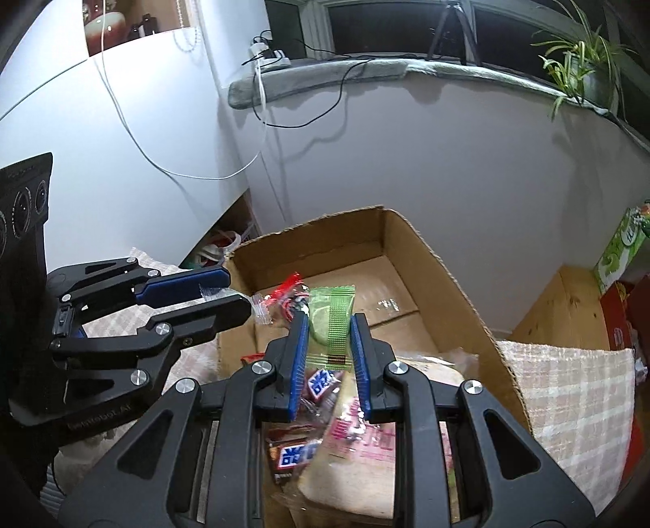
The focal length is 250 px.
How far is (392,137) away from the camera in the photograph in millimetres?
465

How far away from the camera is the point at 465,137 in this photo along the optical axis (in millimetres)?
400

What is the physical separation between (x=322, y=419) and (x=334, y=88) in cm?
53.7

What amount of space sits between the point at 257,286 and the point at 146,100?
0.454m

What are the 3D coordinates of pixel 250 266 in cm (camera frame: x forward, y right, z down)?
(24.2, -7.7, 1.0)

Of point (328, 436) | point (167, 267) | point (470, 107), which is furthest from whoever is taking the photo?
point (470, 107)

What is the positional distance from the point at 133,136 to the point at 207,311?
0.466 metres

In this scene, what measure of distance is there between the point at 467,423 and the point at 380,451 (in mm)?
73

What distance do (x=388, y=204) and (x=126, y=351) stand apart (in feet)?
1.910

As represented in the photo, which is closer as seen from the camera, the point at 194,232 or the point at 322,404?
the point at 322,404

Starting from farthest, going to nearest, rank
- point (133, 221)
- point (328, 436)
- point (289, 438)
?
1. point (133, 221)
2. point (289, 438)
3. point (328, 436)

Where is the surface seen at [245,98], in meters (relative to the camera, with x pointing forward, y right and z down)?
(0.486, -0.194, -0.377)

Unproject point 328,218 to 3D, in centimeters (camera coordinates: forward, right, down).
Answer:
(23.4, 0.1, -3.6)

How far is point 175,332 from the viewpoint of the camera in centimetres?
9.3

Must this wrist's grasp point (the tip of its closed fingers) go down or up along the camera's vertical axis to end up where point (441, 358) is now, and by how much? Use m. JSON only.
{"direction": "down", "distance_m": 0.027}

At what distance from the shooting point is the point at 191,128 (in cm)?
46.4

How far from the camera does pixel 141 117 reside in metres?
0.336

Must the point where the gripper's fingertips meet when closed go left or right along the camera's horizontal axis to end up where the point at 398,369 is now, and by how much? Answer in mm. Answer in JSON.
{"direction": "right", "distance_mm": 23}

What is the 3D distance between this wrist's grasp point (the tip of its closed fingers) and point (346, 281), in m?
0.126

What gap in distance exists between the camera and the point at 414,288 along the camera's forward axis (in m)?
0.221

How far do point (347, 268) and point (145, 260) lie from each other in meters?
0.332

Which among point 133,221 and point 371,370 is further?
point 133,221

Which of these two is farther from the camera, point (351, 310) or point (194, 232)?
point (194, 232)

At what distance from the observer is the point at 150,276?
118 mm

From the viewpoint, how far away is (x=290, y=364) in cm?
8.0

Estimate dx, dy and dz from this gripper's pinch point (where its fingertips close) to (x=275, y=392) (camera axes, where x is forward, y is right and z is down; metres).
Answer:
(-0.059, -0.017, 0.006)

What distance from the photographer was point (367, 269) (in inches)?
10.23
